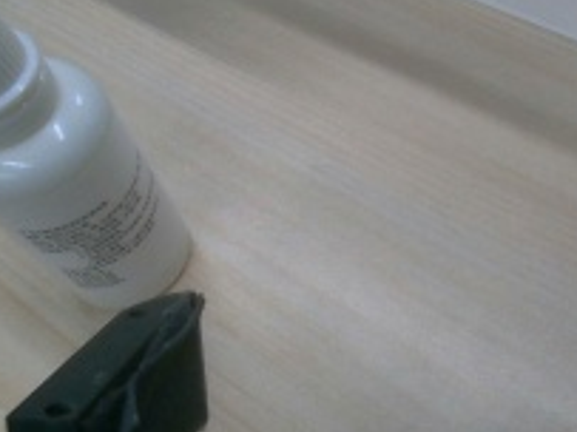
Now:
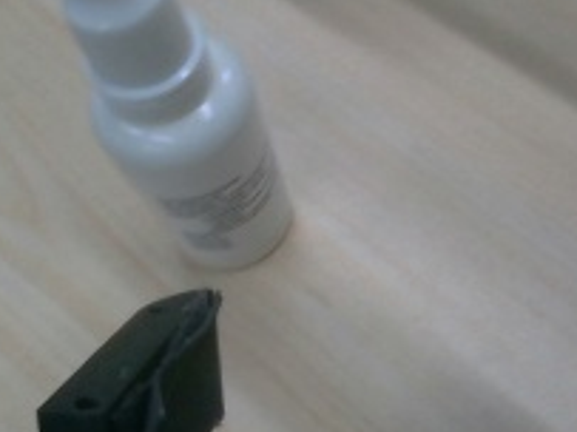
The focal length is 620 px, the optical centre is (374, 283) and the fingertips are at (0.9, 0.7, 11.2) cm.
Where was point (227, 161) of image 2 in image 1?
[90, 183]
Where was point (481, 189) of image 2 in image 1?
[385, 199]
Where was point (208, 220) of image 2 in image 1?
[84, 252]
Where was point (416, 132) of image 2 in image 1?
[314, 151]
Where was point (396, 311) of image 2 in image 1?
[304, 331]
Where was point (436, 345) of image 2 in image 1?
[348, 362]
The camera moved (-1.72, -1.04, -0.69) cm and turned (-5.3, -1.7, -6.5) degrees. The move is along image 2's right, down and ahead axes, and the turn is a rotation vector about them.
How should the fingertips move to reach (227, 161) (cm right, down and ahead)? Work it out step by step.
Same point in image 1: (90, 183)
Lens distortion: small
Without the rotation = (90, 183) rotated by (5.3, 1.7, 6.5) degrees = (123, 94)
Parallax in x = 123 − 227 = -104 px
Pixels from centre = 123 − 374 = -251 px
Depth = (focal length × move right − pixels from centre × move ahead) / parallax = (620 × (-1.72) − (-251) × (-0.69)) / (-104) = (-1066.4 − 173.19) / (-104) = -1239.59 / (-104) = 11.9 cm
Right of the camera = (x − centre x) × depth / focal length = (227 − 374) × 11.9 / 620 = -2.8 cm
Down from the camera = (y − centre y) × depth / focal length = (161 − 283) × 11.9 / 620 = -2.3 cm
Offset = (right, down, depth) − fingertips = (-2.8, -2.3, 11.9) − (0.9, 0.7, 11.2) = (-3.7, -3.0, 0.7) cm
Between the fingers? no
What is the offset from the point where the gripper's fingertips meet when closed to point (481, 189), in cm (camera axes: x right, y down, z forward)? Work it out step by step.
Same point in image 1: (385, 199)
Lens distortion: small
Without the rotation = (385, 199) rotated by (5.3, 1.7, 6.5) degrees = (417, 143)
Parallax in x = 417 − 481 = -64 px
Pixels from centre = 417 − 374 = 43 px
Depth = (focal length × move right − pixels from centre × move ahead) / parallax = (620 × (-1.72) − 43 × (-0.69)) / (-64) = (-1066.4 − (-29.67)) / (-64) = -1036.73 / (-64) = 16.2 cm
Right of the camera = (x − centre x) × depth / focal length = (481 − 374) × 16.2 / 620 = 2.8 cm
Down from the camera = (y − centre y) × depth / focal length = (189 − 283) × 16.2 / 620 = -2.5 cm
Offset = (right, down, depth) − fingertips = (2.8, -2.5, 16.2) − (0.9, 0.7, 11.2) = (1.9, -3.2, 5.0) cm
Between the fingers? no
